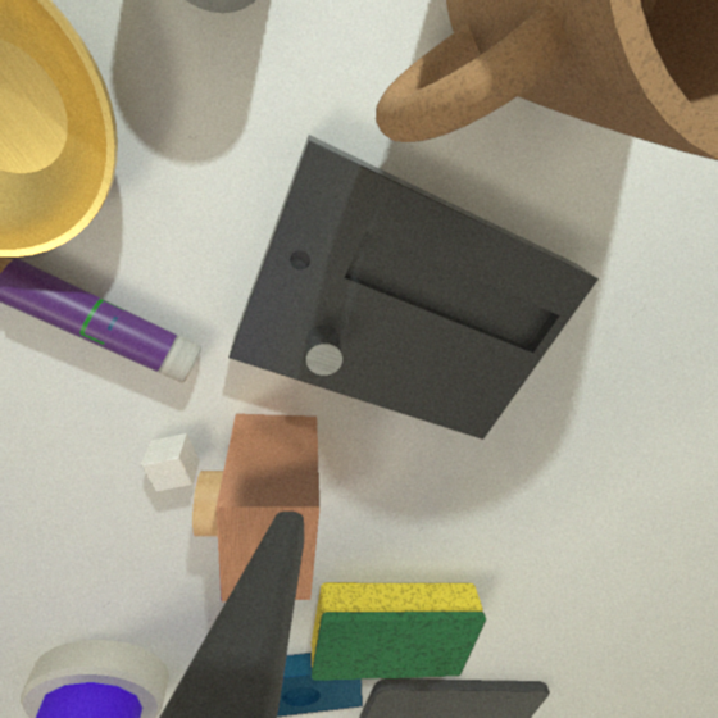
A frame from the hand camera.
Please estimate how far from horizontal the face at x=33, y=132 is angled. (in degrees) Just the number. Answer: 0
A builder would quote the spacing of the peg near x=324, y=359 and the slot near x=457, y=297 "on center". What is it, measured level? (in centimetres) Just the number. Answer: 5.8
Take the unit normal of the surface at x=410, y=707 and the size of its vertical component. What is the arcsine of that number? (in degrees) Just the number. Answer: 90
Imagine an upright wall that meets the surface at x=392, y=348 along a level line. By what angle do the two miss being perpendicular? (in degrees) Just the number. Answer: 0
